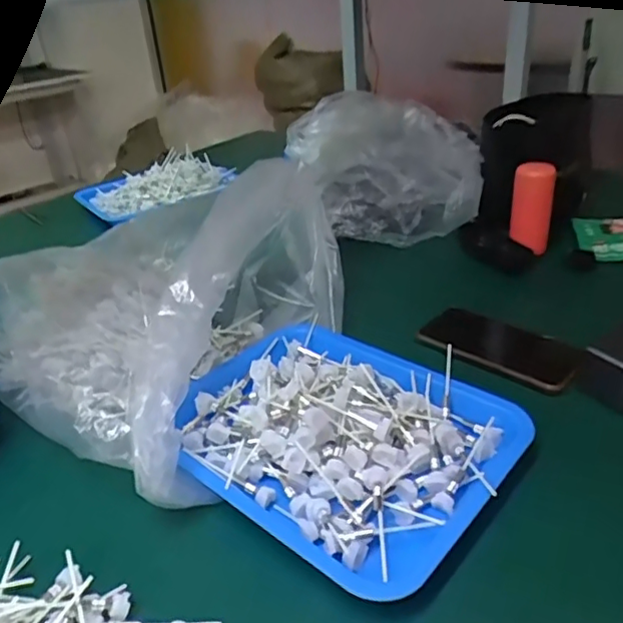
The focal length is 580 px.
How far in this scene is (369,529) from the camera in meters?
0.412

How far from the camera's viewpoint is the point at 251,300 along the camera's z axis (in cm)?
71.0

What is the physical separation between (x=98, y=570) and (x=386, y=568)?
24.4cm

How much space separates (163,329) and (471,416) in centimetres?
28.1

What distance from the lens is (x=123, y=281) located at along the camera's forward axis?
2.092ft

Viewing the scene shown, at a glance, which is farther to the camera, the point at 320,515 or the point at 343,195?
the point at 343,195

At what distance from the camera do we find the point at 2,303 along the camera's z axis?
0.663 m

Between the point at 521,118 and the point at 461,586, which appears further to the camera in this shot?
the point at 521,118

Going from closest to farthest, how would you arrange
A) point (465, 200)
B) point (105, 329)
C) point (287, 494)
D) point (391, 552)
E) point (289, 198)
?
point (391, 552) → point (287, 494) → point (105, 329) → point (289, 198) → point (465, 200)

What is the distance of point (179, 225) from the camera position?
0.703 meters

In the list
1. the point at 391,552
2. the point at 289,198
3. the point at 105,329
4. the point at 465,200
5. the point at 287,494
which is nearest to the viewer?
the point at 391,552

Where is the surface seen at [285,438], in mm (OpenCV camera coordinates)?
(-20, 100, 463)

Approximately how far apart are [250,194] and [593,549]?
1.499 feet

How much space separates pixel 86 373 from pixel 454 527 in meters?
0.382

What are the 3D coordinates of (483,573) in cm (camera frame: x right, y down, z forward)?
(12.0, 18.3, 40.8)

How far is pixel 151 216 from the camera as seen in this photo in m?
0.702

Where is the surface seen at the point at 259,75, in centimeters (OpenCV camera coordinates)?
(-22.0, -100.8, 249.9)

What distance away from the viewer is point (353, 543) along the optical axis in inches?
16.04

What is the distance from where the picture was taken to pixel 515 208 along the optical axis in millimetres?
843

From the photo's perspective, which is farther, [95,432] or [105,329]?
[105,329]

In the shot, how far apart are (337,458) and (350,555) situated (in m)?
0.072

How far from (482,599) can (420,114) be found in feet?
2.284

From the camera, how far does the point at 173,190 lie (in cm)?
109.2
